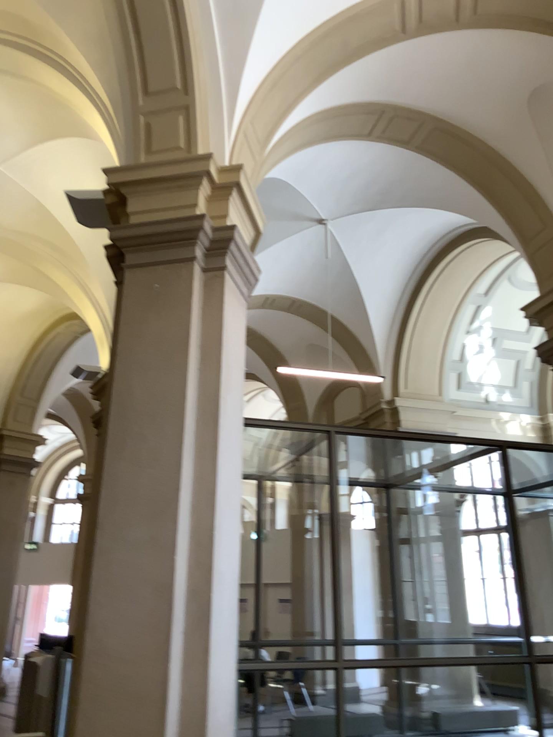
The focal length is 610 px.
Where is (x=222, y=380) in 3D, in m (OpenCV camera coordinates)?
(-0.39, 0.10, 4.30)

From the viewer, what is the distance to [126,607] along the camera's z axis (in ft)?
11.9

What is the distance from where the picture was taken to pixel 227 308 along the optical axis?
4594mm

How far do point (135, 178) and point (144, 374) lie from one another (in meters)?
1.57

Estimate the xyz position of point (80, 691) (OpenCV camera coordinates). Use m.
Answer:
(-1.14, 1.88, 3.55)

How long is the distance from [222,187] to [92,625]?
3.17 m

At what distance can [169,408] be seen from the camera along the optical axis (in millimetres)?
4020

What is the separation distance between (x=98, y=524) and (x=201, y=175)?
2.62 metres

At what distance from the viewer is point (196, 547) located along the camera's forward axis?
3812 millimetres

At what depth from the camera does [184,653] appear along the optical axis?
359 cm

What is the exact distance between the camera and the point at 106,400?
166 inches

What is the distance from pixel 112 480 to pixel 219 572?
0.90 m

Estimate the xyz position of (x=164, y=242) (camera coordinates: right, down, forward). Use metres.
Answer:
(-0.83, -0.92, 4.48)

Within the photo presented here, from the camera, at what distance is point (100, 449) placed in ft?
13.4

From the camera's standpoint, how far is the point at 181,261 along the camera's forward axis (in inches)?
175

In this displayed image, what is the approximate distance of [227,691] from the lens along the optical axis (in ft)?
12.0
